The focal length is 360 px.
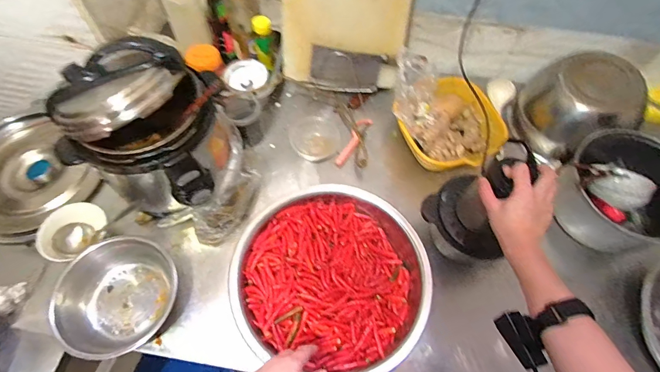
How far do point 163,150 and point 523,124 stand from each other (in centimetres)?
69.7

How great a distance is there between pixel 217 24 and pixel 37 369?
2.470 feet

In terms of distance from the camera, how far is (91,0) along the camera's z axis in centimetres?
67.3

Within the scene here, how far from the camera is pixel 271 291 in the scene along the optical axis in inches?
22.65

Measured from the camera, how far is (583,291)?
2.105 ft

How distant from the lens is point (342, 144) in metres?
0.79

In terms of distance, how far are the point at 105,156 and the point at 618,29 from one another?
3.022 feet

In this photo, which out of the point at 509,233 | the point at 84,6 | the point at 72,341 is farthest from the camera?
the point at 84,6

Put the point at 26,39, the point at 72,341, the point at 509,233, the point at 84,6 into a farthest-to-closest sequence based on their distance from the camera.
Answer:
the point at 26,39, the point at 84,6, the point at 72,341, the point at 509,233

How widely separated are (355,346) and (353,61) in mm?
541

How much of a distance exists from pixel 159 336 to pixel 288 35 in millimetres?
614

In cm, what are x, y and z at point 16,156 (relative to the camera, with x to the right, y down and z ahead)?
(-64.1, -6.1, 74.4)

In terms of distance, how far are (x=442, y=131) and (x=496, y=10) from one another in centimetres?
25.8

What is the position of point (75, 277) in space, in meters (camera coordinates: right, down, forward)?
(-0.423, 0.153, 0.605)

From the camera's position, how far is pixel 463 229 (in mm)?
616

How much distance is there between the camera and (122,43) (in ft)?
1.87

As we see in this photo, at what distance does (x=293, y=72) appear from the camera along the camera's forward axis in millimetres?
788

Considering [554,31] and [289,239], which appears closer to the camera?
[289,239]

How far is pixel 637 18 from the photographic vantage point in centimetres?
64.3

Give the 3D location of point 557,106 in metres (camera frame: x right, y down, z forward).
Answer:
(0.433, -0.151, 0.691)

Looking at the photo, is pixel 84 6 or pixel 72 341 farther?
pixel 84 6

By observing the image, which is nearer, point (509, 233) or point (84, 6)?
point (509, 233)

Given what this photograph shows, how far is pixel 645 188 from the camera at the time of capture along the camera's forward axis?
610mm
